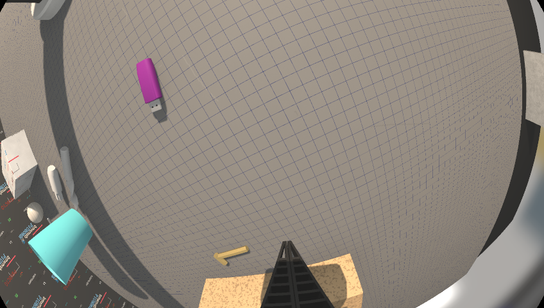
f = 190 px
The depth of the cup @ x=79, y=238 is 13.7cm.
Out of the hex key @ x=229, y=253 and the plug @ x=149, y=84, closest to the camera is the plug.
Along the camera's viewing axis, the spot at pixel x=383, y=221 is 14.5cm out.
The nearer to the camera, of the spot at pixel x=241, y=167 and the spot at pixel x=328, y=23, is the spot at pixel x=328, y=23.
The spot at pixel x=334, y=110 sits 10.8cm from the camera.
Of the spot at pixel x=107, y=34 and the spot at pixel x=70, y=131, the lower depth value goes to the spot at pixel x=107, y=34.
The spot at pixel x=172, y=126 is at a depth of 11.2cm.
